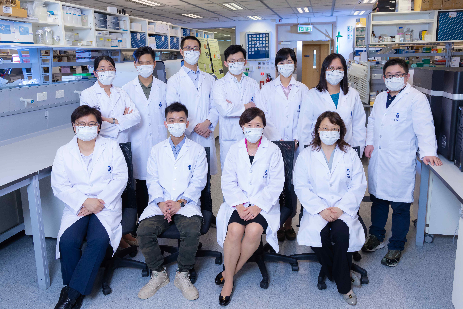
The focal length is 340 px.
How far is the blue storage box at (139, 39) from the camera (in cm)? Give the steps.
Edge pixels: (138, 33), (138, 48)
Real span ≈ 26.8 cm
Span in pixels = 48 - 33 = 15 px
Depth = focal length × real span / span in pixels = 340 × 26.8 / 15 = 607.5 cm
